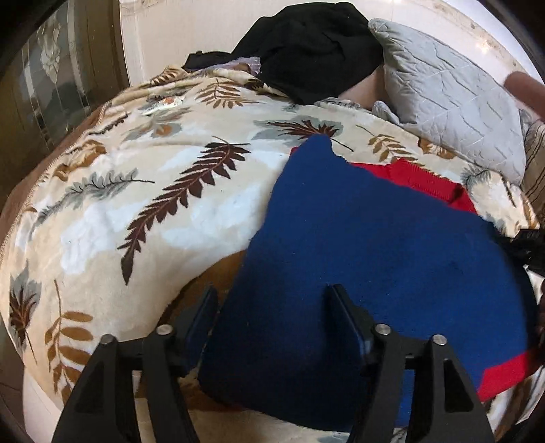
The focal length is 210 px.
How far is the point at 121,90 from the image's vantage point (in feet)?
2.220

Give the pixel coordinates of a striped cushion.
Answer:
[536, 170]

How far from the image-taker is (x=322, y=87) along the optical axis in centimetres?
39.5

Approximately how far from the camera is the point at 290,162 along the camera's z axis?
0.186m

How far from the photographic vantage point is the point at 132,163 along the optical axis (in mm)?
231

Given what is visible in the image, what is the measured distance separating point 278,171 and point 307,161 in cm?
4.3

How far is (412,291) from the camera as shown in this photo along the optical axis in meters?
0.126

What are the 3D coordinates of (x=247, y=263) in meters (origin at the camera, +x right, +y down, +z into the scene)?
(-0.016, 0.020, 0.138)

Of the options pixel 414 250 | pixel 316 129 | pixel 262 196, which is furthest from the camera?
pixel 316 129

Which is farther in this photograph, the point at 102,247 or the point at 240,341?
the point at 102,247

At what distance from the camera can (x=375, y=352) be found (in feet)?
0.215

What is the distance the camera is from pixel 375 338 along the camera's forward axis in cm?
7.0

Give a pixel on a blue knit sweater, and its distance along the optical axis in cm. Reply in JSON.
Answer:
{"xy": [375, 239], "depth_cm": 15.0}

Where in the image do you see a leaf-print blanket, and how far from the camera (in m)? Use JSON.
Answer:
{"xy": [153, 191], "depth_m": 0.198}

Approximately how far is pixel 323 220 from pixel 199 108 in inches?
13.60

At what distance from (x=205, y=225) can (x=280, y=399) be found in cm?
14.5

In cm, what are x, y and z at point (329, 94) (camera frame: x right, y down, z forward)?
(13.8, -33.6, 40.9)

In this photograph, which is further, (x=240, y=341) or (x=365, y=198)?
(x=365, y=198)

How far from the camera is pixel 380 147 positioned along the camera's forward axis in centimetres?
29.6

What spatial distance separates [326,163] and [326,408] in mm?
207

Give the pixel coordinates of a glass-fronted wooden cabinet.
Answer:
[51, 85]

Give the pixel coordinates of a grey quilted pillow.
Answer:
(450, 89)
